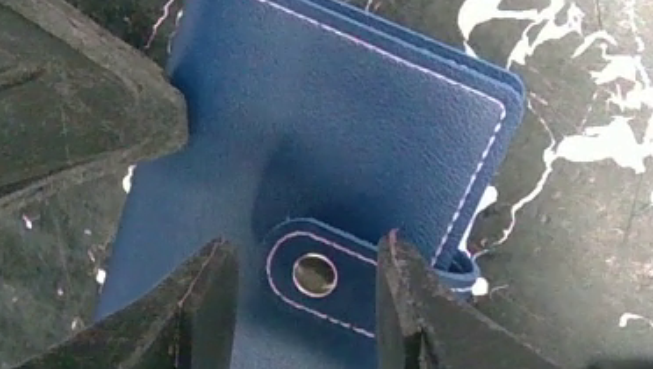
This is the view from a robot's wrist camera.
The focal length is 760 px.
Give the depth of point (72,181) relative to the camera. Report lengths in centimetres. Digits only.
14.5
Estimate the distance between the camera and point (183,64). Report lengths in centimetres. Digits only.
16.1
Not the pixel distance, the real one: how far is point (90,285) from point (183,64), in centimetres? Digits only.
7.7
